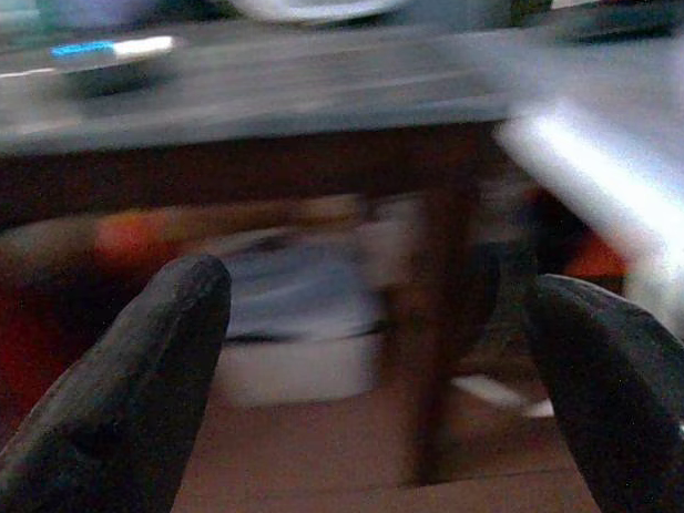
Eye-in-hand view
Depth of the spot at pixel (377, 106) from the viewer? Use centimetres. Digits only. 37.9
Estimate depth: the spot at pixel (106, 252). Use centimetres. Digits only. 101.1
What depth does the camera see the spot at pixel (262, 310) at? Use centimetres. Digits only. 86.3
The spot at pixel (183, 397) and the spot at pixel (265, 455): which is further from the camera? spot at pixel (265, 455)
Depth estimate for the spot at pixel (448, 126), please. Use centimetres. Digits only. 39.4
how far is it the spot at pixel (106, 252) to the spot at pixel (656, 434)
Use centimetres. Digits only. 110.9
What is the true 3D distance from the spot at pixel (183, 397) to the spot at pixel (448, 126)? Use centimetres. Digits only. 36.8
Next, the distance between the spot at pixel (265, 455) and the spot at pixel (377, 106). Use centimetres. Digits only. 75.2
